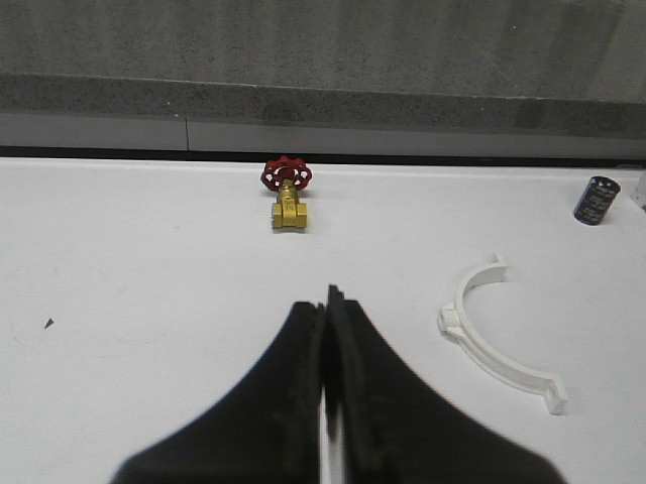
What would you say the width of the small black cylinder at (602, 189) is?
0.028 metres.

